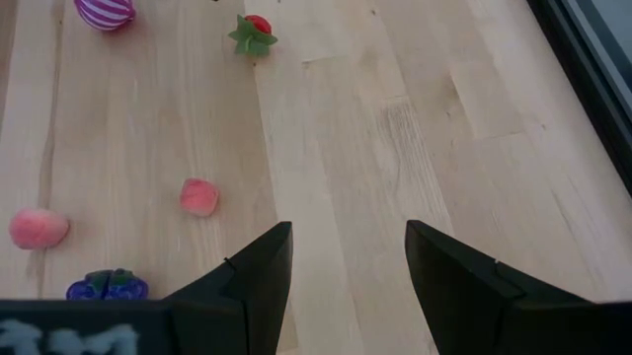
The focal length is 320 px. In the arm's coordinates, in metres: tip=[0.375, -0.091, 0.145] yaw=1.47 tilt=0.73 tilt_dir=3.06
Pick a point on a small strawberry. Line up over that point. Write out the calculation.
Small strawberry: pixel (253, 35)
Spot straight below the gripper: (333, 273)
Error right in the image ~ -0.073 m
Error up in the image ~ 0.210 m
Image right, in the arm's axes = (cos(yaw), sin(yaw)) = (cos(1.47), sin(1.47)) = (0.101, 0.995)
Image up, in the arm's axes = (-sin(yaw), cos(yaw)) = (-0.995, 0.101)
Move = error right * image right + error up * image up = -0.073 * (0.101, 0.995) + 0.210 * (-0.995, 0.101) = (-0.216, -0.051) m
Goal = tip + move = (0.375, -0.091) + (-0.216, -0.051) = (0.159, -0.142) m
Length of the move = sqrt((-0.216)**2 + (-0.051)**2) = 0.222 m
Lined up before moving (within 0.02 m)? 0.222 >= 0.02, so no
